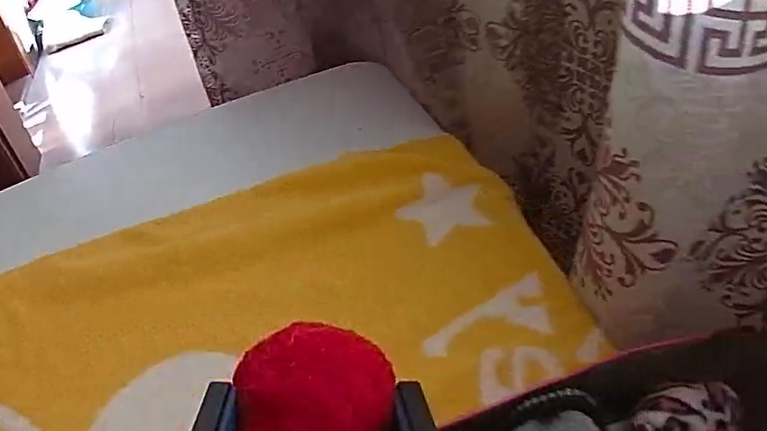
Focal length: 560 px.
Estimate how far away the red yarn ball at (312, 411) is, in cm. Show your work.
Physical size ≈ 3.3 cm
Edges: (237, 409), (391, 414)
Size in the image = √((391 - 237)² + (414 - 409)²) = 154 px
Distance = focal length · physical size / size in the image = 560 · 3.3 / 154 = 12.0 cm
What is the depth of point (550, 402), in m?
0.189
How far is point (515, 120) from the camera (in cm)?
38.1
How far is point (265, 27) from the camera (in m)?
0.500
